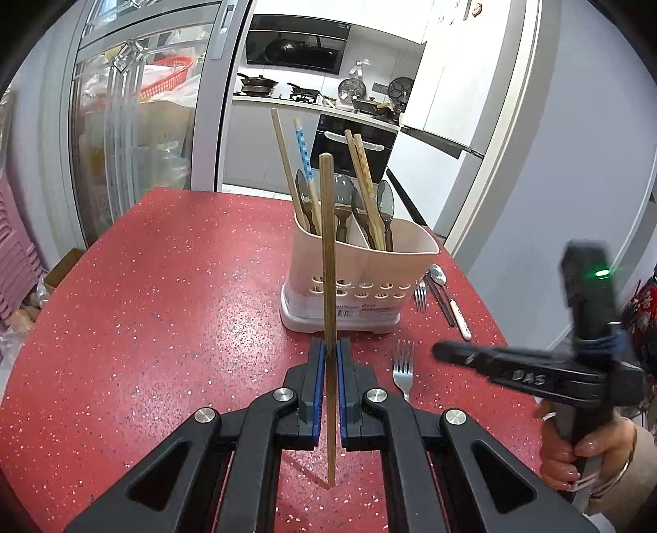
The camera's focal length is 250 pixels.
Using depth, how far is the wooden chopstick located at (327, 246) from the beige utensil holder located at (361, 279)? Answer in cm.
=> I'd say 15.0 cm.
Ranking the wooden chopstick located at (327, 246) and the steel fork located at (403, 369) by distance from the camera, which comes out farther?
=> The farther one is the steel fork.
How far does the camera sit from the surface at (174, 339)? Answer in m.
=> Depth: 0.237 m.
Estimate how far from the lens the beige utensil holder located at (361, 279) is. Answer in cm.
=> Close to 24.9 cm.
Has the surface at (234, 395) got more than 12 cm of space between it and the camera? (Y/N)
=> Y
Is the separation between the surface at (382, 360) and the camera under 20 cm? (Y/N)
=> N
